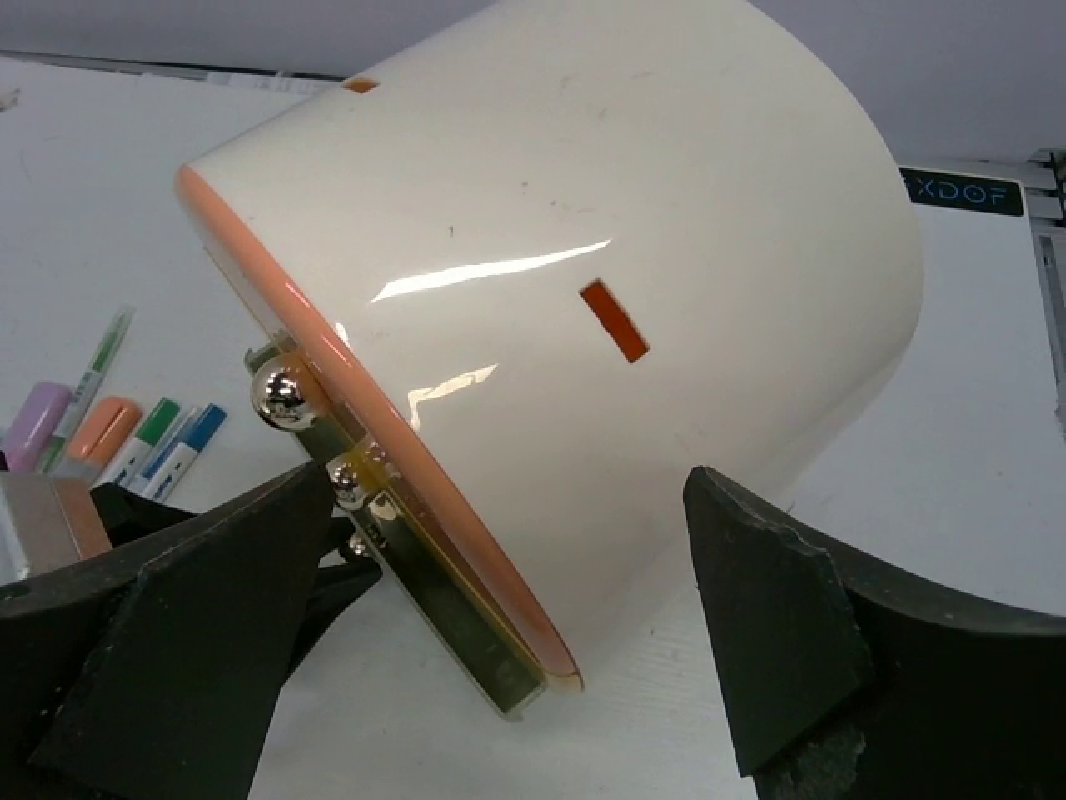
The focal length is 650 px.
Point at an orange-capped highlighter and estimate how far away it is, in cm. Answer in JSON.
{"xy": [112, 417], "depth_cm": 40.4}
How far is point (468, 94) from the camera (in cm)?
17.8
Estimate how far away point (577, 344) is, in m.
0.155
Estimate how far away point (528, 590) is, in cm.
15.9
